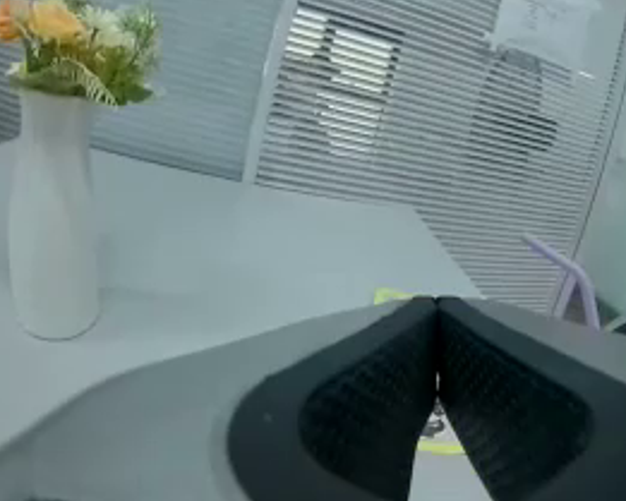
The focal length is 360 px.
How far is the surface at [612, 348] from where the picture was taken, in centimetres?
Approximately 6.5 centimeters.
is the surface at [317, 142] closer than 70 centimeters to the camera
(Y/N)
N
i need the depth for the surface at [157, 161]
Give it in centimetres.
It's about 91.3 centimeters away.
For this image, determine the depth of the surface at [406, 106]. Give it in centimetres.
About 84.5 centimeters.
